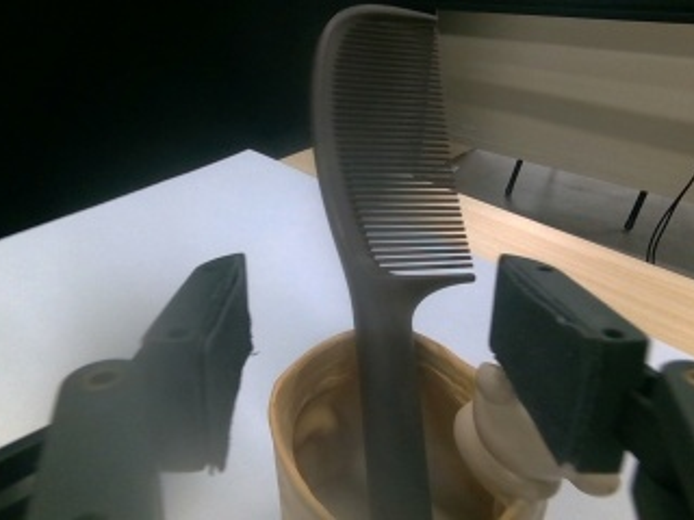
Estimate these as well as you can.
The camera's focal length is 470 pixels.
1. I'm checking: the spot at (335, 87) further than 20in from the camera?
No.
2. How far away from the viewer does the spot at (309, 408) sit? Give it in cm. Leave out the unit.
15.3
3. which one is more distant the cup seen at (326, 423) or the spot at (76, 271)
spot at (76, 271)
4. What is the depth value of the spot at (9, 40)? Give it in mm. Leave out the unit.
571
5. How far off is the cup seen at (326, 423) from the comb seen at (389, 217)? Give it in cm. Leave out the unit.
7.3
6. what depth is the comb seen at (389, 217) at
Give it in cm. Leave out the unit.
15.9
